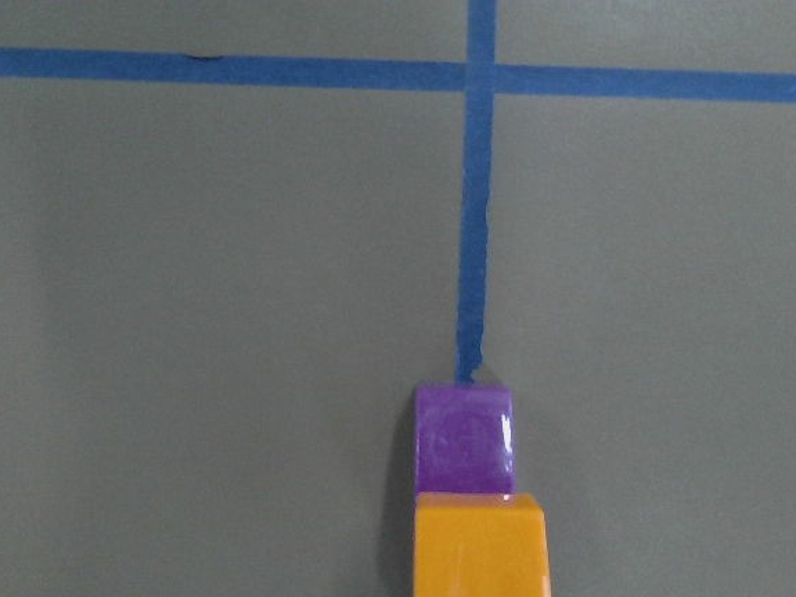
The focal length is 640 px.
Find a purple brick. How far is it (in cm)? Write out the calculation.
Position in the image: (463, 421)
Opposite edges: (415, 438), (512, 438)
Apparent span = 512 - 415 = 97 px
Actual span: about 3.1 cm
Distance = focal length * actual span / apparent span = 640 * 3.1 / 97 = 20.5 cm
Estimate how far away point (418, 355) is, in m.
0.23
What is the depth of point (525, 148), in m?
0.22
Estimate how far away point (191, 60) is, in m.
0.22
